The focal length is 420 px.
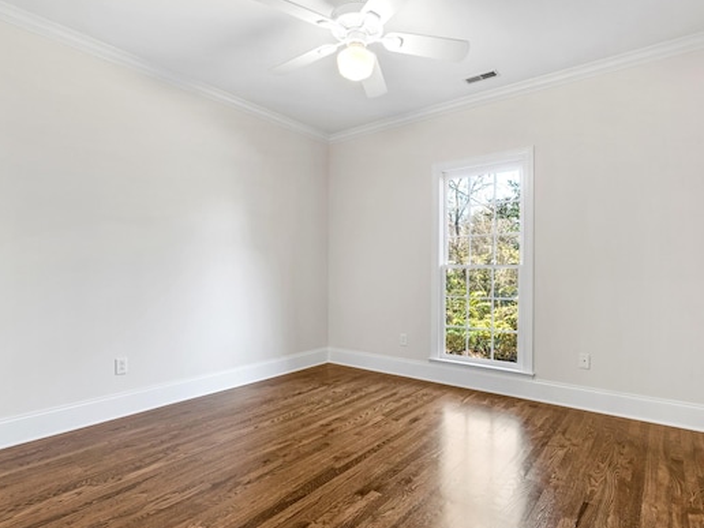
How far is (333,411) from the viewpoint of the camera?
3403 mm

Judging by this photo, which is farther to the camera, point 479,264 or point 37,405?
point 479,264

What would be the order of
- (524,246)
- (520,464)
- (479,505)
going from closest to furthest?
1. (479,505)
2. (520,464)
3. (524,246)

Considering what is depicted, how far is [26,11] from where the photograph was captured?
2.82m

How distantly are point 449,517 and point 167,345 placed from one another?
8.90 feet

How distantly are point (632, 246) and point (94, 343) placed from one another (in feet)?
13.9

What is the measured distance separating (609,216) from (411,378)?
242cm

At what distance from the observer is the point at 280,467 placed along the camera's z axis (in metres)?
2.42

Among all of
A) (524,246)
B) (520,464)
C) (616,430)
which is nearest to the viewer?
(520,464)

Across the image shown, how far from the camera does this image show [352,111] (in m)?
4.51

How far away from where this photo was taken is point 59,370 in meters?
2.96

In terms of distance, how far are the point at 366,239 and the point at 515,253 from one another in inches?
67.5

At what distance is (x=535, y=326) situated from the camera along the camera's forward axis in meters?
3.73

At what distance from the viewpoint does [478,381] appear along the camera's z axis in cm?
400

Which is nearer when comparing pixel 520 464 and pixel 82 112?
pixel 520 464

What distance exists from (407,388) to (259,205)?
2429mm

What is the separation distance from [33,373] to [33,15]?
2.41 m

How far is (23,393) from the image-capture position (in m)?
2.79

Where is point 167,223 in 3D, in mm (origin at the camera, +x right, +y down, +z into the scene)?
(-1603, -353, 3638)

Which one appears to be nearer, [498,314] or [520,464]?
[520,464]

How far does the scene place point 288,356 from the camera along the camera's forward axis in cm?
473

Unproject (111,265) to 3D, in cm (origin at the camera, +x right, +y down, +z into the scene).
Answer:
(-188, 1, 327)

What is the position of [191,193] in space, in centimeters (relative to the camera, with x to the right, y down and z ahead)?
(-146, -64, 383)
